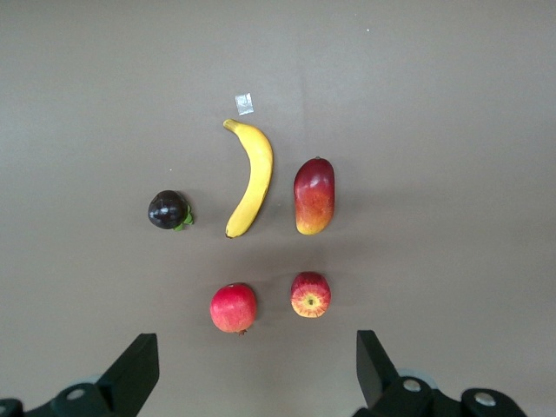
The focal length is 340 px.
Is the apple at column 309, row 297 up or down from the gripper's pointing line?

Move the gripper down.

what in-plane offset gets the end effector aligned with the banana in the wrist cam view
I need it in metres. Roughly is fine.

Translate 0.03 metres left and 0.14 metres up.

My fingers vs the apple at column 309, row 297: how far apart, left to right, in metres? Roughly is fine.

0.06 metres right, roughly.

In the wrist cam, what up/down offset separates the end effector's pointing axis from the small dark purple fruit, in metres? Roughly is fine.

0.04 metres up in the wrist view.

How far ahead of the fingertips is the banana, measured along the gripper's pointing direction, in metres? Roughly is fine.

Something like 0.36 metres.

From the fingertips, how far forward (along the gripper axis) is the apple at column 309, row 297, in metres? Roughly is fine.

About 0.36 metres, forward only.

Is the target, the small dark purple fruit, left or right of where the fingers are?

Easy: left.

